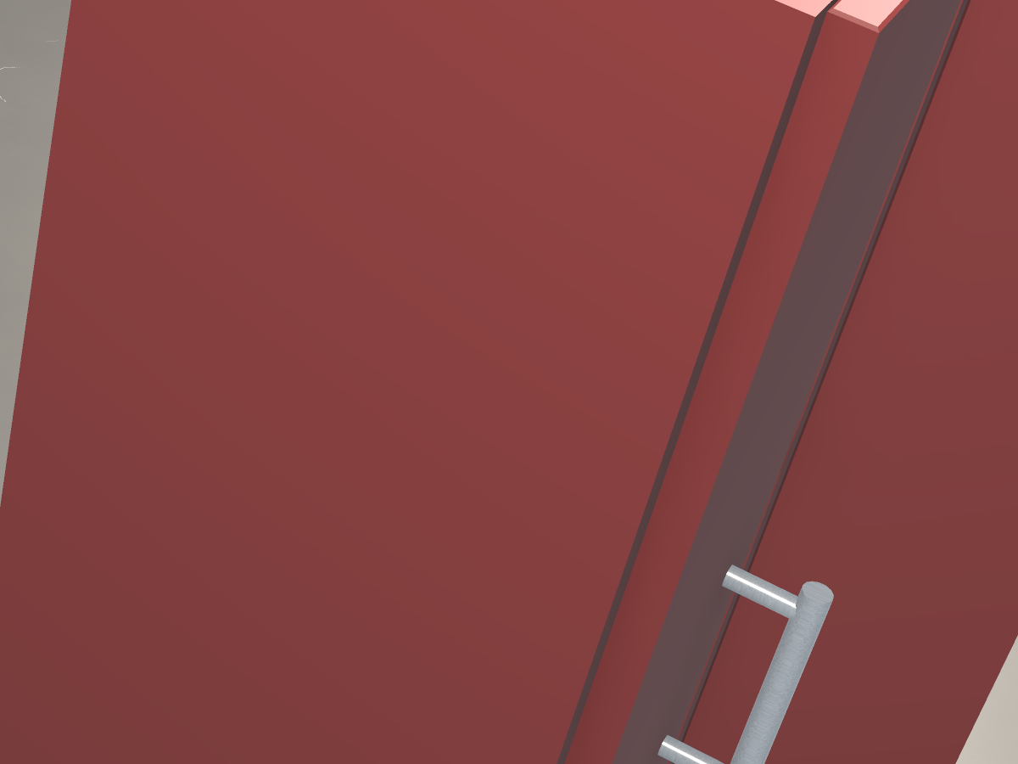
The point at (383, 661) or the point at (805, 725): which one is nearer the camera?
The point at (383, 661).
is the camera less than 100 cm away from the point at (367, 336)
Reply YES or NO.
YES.
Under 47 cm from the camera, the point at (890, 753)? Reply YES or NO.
NO.
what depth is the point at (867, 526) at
92.6 cm.
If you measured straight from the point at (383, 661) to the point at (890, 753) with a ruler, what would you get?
36.5 cm.
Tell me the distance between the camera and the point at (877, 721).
98.6 cm.
